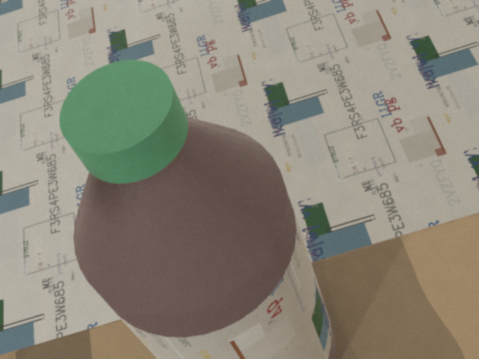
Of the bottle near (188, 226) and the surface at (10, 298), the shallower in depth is the bottle near (188, 226).
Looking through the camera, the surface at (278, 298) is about 22.5 cm away.
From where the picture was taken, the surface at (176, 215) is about 19.3 cm away.
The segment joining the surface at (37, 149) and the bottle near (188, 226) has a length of 139.3 cm.
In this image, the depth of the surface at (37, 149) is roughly 152.4 cm.
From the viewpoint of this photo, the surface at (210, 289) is 20.2 cm away.
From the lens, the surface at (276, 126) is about 141.2 cm away.
